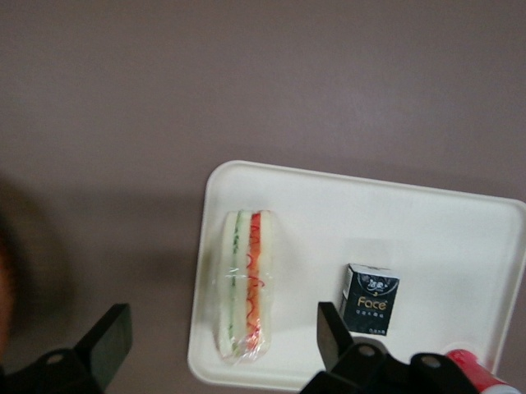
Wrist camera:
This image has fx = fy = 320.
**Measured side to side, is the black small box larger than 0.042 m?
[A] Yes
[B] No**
[A] Yes

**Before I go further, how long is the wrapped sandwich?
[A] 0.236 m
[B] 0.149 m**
[B] 0.149 m

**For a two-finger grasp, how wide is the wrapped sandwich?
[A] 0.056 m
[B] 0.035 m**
[A] 0.056 m

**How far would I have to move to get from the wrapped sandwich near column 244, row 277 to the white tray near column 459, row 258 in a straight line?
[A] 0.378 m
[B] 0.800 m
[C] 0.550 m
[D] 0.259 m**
[D] 0.259 m

